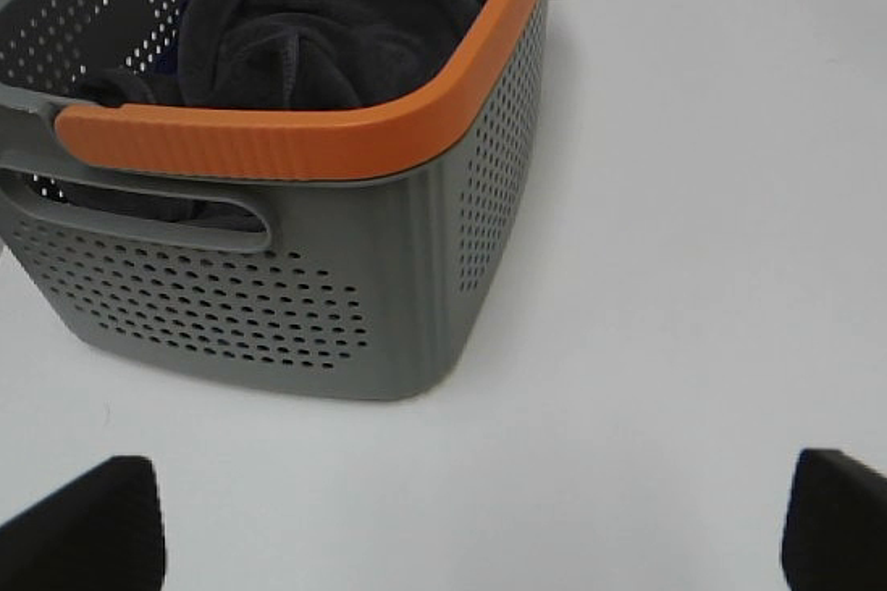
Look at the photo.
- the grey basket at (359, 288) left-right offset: Left by 2 inches
